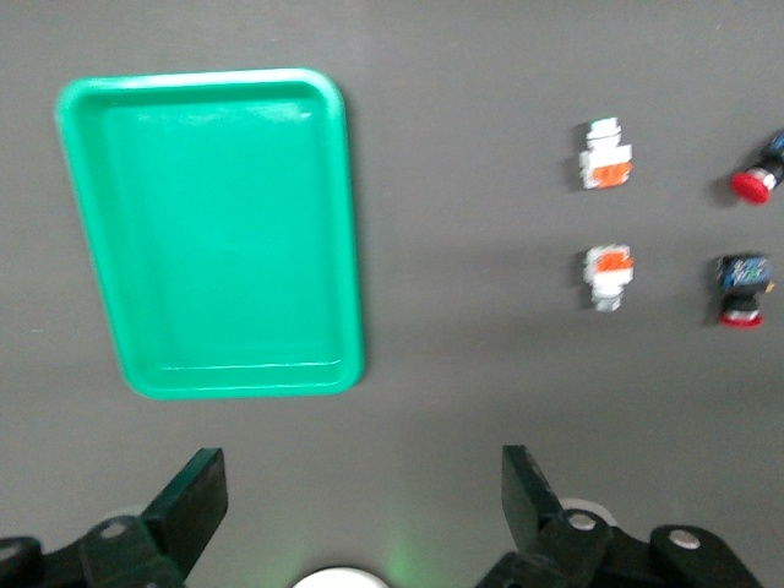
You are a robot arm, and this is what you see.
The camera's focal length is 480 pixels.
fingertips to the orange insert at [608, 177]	39.7 centimetres.
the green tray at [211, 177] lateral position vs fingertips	Left 17.6 centimetres.
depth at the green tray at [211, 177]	47.7 centimetres.
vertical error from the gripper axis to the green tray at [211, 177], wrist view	Up 15.8 centimetres.
